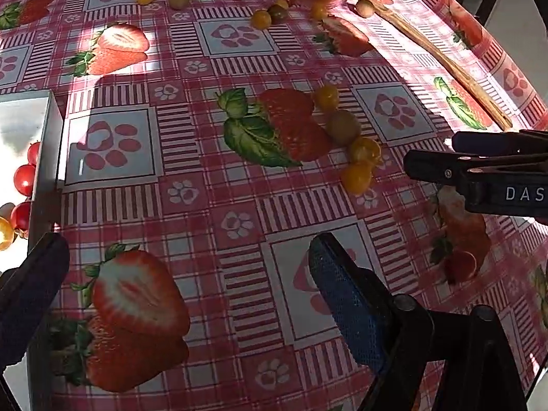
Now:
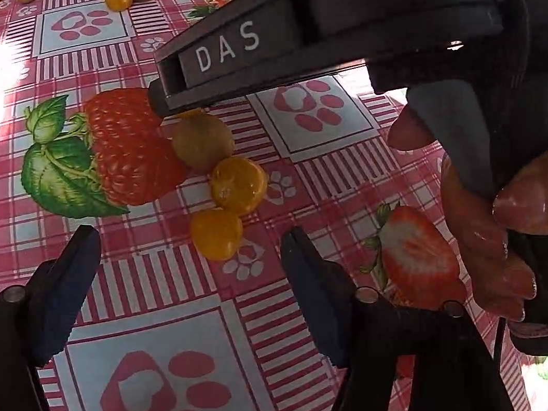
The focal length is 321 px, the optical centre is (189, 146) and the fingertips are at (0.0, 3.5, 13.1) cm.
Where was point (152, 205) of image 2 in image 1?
[315, 162]
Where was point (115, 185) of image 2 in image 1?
[291, 149]
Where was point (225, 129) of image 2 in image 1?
[356, 121]
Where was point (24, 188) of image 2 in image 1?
[228, 146]
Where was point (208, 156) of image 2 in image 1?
[349, 136]
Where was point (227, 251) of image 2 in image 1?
[364, 187]
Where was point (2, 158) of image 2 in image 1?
[205, 125]
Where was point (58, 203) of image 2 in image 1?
[256, 157]
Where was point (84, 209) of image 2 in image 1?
[274, 161]
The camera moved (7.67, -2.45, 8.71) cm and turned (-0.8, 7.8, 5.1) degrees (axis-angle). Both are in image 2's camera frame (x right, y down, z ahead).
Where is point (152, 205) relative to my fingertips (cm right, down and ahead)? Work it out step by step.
Same point in image 1: (315, 162)
Lens distortion: too large to triangulate
Depth ≈ 14.1 cm
Right of the camera = (x - centre x) × depth / focal length = (152 - 189) × 14.1 / 321 = -1.6 cm
Down from the camera = (y - centre y) × depth / focal length = (205 - 146) × 14.1 / 321 = 2.6 cm
Offset = (right, down, depth) - fingertips = (-1.6, 2.6, 14.1) - (0.0, 3.5, 13.1) = (-1.6, -0.9, 1.0) cm
Would the fingertips close on that exact spot? maybe
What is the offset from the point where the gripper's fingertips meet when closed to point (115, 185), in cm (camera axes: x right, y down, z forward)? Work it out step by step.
Same point in image 1: (291, 149)
Lens distortion: small
Without the rotation = (291, 149) rotated by (0.8, -7.8, -5.1) degrees = (244, 138)
Parallax in x = 244 - 115 = 129 px
Pixels from centre = 244 - 189 = 55 px
Depth = (focal length × move right - pixels from centre × move ahead) / parallax = (321 × 7.67 - 55 × 8.71) / 129 = (2462.07 - 479.05) / 129 = 1983.02 / 129 = 15.4 cm
Right of the camera = (x - centre x) × depth / focal length = (115 - 189) × 15.4 / 321 = -3.6 cm
Down from the camera = (y - centre y) × depth / focal length = (185 - 146) × 15.4 / 321 = 1.9 cm
Offset = (right, down, depth) - fingertips = (-3.6, 1.9, 15.4) - (0.0, 3.5, 13.1) = (-3.6, -1.6, 2.3) cm
Would the fingertips close on that exact spot? no
